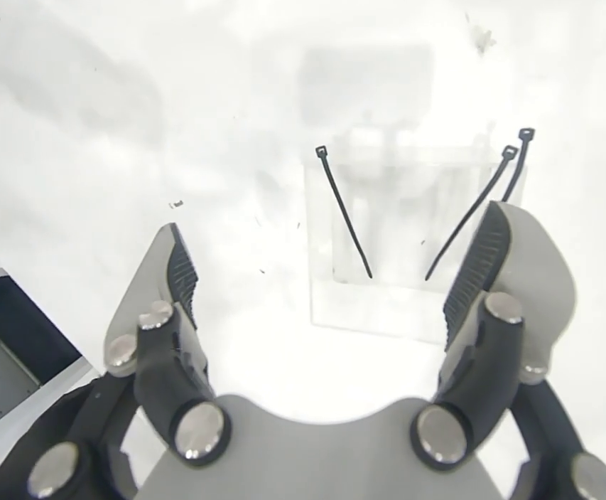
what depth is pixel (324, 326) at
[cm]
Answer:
23.1 centimetres
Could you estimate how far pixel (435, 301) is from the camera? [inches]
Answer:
7.7 inches
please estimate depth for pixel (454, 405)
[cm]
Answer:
6.6 centimetres
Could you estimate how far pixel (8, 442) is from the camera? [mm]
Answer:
412 millimetres
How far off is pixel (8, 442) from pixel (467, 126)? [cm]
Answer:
56.1 centimetres
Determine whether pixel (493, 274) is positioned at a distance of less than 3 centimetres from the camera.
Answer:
no
